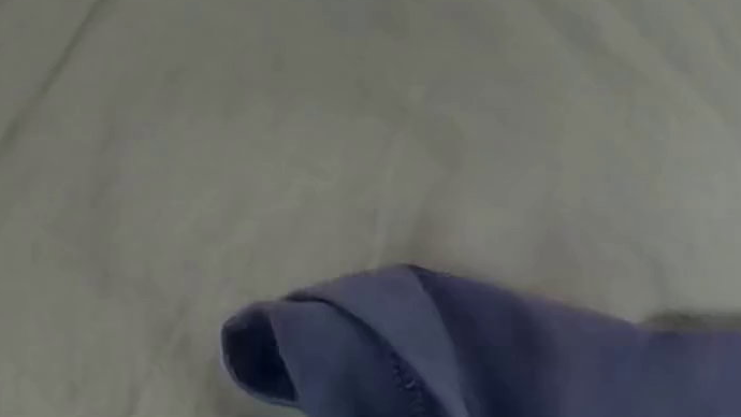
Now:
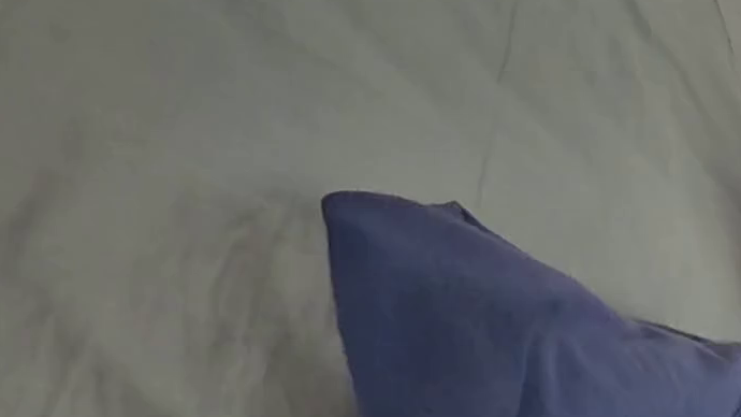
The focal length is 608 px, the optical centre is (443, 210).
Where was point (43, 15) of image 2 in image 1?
[381, 7]
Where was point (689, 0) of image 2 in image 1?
out of view
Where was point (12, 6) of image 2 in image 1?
out of view
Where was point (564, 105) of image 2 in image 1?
out of view
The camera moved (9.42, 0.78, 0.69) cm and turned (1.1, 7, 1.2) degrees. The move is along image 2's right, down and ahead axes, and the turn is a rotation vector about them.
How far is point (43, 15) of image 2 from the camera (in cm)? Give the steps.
In image 1: (381, 7)
Lens distortion: too large to triangulate
Depth ≈ 17.3 cm
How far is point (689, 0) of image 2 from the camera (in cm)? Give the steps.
In image 1: out of view, so can't triangulate
Depth ≈ 48.0 cm
